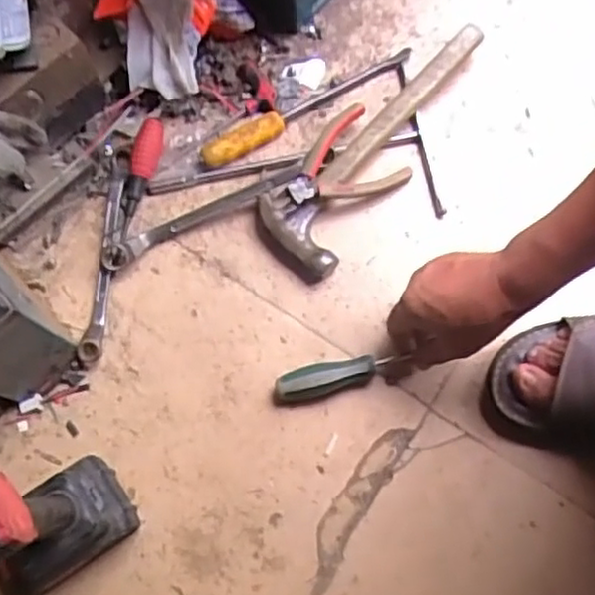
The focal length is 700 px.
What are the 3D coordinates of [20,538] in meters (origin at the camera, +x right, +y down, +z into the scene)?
(-0.170, 0.148, 0.428)

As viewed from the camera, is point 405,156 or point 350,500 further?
point 405,156

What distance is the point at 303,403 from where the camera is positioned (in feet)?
2.186

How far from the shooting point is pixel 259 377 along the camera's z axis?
2.233 ft

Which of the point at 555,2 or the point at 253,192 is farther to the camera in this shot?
the point at 555,2

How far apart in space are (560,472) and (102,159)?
1.831 feet

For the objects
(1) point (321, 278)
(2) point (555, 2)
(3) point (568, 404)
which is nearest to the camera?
(3) point (568, 404)

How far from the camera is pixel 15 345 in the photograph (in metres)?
0.580

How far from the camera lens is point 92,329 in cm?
68.5

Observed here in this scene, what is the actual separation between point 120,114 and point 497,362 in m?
0.466

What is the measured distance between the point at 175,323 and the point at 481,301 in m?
0.304

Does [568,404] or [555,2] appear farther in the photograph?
[555,2]

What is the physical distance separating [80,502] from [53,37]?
41.8 cm

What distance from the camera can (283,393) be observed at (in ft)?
2.153

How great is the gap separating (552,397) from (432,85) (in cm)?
35.3

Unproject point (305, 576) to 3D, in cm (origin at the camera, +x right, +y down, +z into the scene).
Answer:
(0.8, 25.3, 62.5)

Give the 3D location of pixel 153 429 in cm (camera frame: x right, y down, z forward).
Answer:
(-13.8, 12.7, 67.0)

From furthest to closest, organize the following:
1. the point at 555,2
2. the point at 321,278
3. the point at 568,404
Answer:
the point at 555,2 → the point at 321,278 → the point at 568,404

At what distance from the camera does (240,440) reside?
66.1 centimetres

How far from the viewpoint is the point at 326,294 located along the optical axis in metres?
0.706

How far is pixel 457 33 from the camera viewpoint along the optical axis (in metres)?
0.764

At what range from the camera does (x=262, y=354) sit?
2.254ft

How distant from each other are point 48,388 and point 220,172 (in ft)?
0.913
